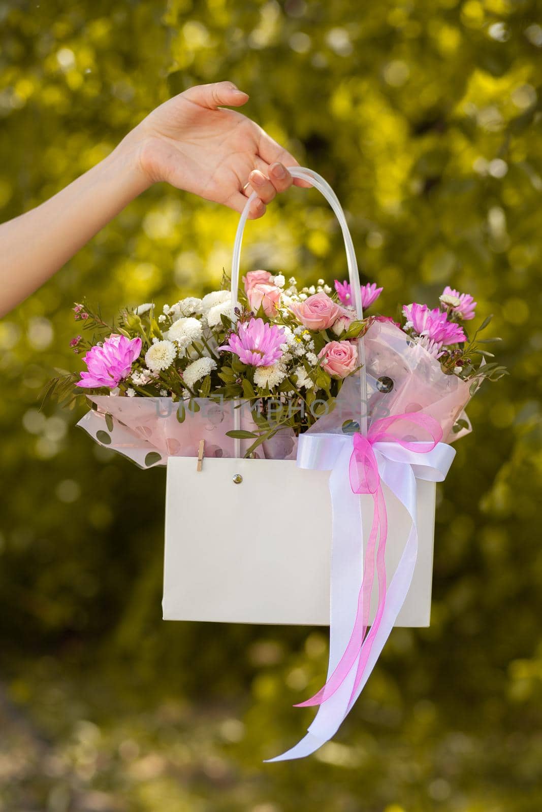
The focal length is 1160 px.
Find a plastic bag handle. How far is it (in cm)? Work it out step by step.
Pixel: (350, 264)
Endpoints: (296, 166), (362, 432)
Size in pixels = sqrt((362 - 296)^2 + (432 - 166)^2) = 274 px
True size ≈ 24.8 cm
Distance = focal length * true size / size in pixels = 1160 * 24.8 / 274 = 105.0 cm
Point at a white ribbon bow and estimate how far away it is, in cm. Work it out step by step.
Pixel: (353, 553)
Endpoints: (321, 745), (382, 443)
Size in pixels = sqrt((382 - 321)^2 + (745 - 443)^2) = 308 px
True size ≈ 26.4 cm
Distance = focal length * true size / size in pixels = 1160 * 26.4 / 308 = 99.4 cm
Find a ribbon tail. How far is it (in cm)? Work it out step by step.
Pixel: (338, 605)
Endpoints: (314, 751), (350, 446)
Size in pixels = sqrt((350 - 314)^2 + (751 - 446)^2) = 307 px
True size ≈ 26.2 cm
Distance = focal length * true size / size in pixels = 1160 * 26.2 / 307 = 99.0 cm
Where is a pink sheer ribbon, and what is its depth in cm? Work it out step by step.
Pixel: (375, 538)
Endpoints: (324, 702), (400, 414)
Size in pixels = sqrt((400 - 324)^2 + (702 - 414)^2) = 298 px
True size ≈ 25.5 cm
Distance = focal length * true size / size in pixels = 1160 * 25.5 / 298 = 99.3 cm
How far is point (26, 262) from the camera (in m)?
1.224
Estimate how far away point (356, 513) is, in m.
0.991
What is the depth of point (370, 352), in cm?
103.4
